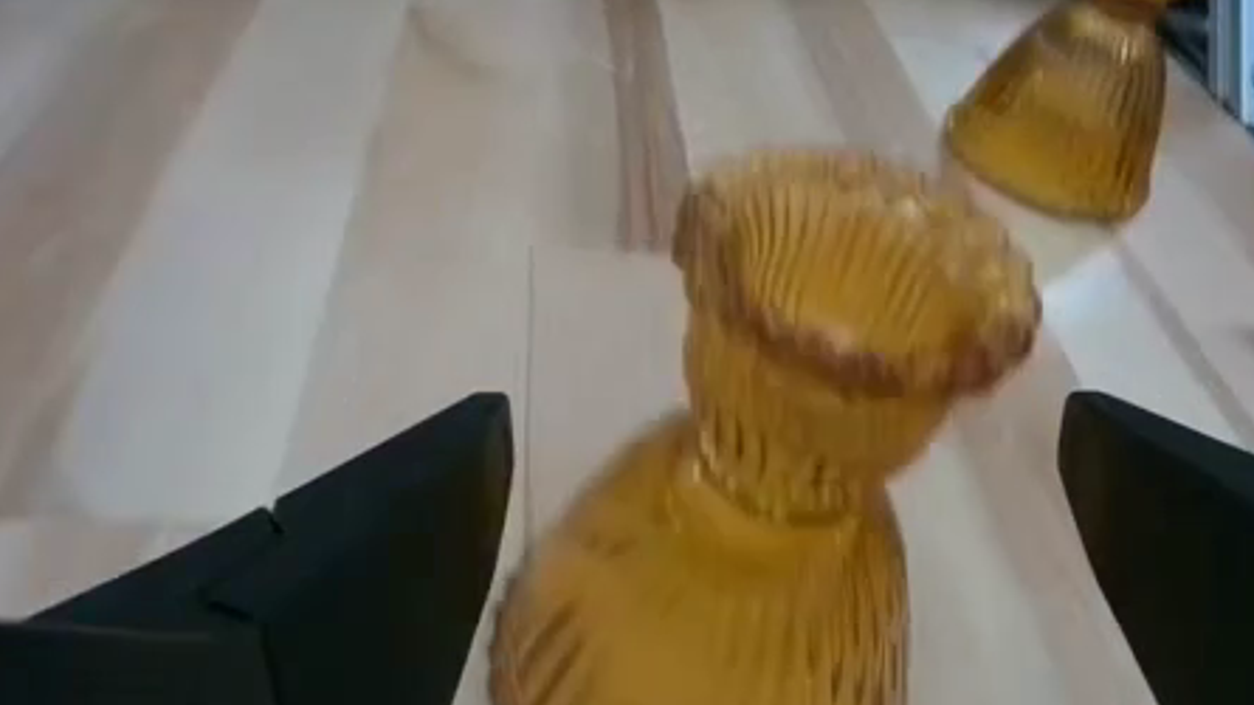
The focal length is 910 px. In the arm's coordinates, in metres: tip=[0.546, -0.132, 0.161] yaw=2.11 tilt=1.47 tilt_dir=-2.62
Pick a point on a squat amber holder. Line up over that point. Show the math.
Squat amber holder: at (1058, 117)
Going straight down, the gripper lands at: (794, 440)
Offset right in the image ≈ 0.101 m
Offset up in the image ≈ 0.190 m
Image right, in the arm's axes = (cos(yaw), sin(yaw)) = (cos(2.11), sin(2.11)) = (-0.513, 0.858)
Image up, in the arm's axes = (-sin(yaw), cos(yaw)) = (-0.858, -0.513)
Move = offset right × image right + offset up × image up = 0.101 × (-0.513, 0.858) + 0.190 × (-0.858, -0.513) = (-0.215, -0.011) m
Target = tip + move = (0.546, -0.132) + (-0.215, -0.011) = (0.331, -0.143) m
Length of the move = √((-0.215)² + (-0.011)²) = 0.215 m
Lined up before the move (within 0.02 m)? 0.215 ≥ 0.02, so no
